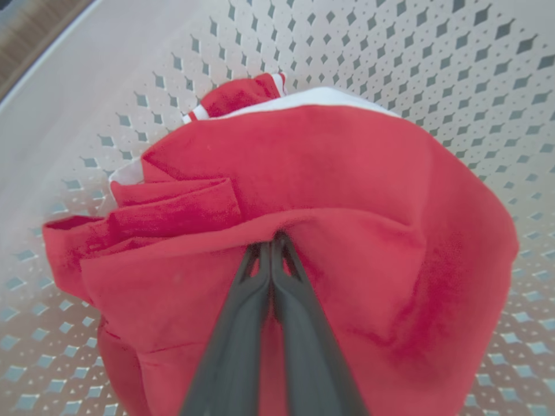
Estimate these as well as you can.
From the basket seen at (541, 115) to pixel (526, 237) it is 0.062 metres.
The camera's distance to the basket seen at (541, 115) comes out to 0.130 metres.
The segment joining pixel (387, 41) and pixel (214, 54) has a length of 0.098 metres.
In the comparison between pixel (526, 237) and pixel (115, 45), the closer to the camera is pixel (115, 45).
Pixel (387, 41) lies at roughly 0.156 metres from the camera.
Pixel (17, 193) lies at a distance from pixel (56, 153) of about 0.023 metres.
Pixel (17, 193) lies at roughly 0.114 metres from the camera.
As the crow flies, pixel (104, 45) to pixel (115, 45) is 0.005 metres.
